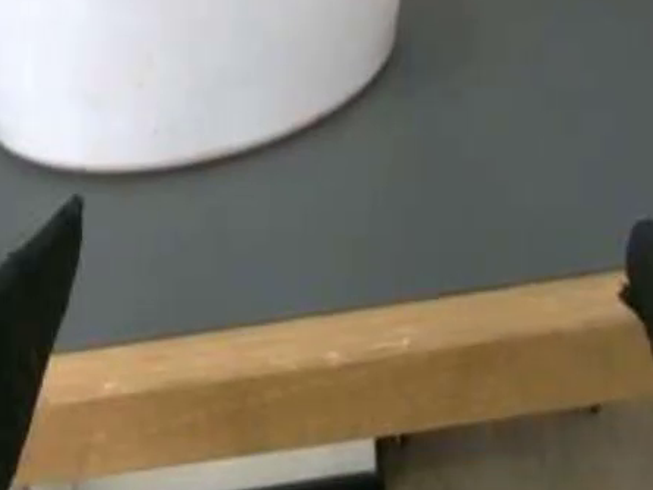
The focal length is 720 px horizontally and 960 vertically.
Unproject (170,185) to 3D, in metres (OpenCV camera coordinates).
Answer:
(-0.055, -0.016, 0.249)

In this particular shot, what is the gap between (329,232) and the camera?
0.222 meters

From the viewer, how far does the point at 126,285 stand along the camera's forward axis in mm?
212

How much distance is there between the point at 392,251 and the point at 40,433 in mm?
105

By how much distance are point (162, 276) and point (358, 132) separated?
8.9 cm

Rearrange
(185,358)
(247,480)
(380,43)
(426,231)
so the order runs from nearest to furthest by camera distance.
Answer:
(185,358) < (426,231) < (380,43) < (247,480)

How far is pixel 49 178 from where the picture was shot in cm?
25.8

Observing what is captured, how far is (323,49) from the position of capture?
0.253m

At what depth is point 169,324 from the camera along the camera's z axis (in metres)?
0.198

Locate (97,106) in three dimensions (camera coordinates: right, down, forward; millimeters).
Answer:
(-78, -35, 239)

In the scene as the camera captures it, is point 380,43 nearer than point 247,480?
Yes

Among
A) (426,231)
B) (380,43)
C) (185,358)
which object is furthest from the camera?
(380,43)

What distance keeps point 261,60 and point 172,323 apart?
7.8 centimetres

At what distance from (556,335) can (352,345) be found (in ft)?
0.173

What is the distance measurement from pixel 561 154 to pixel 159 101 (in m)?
0.135

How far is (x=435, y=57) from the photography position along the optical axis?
0.307 m

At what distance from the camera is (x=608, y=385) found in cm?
19.5

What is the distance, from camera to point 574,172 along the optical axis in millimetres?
234

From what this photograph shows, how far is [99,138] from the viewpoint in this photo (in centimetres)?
24.5

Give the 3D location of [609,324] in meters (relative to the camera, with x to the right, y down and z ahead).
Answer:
(0.073, 0.015, 0.188)

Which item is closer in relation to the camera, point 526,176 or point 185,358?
point 185,358

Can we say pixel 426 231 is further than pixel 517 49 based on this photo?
No

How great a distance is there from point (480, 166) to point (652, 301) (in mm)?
130
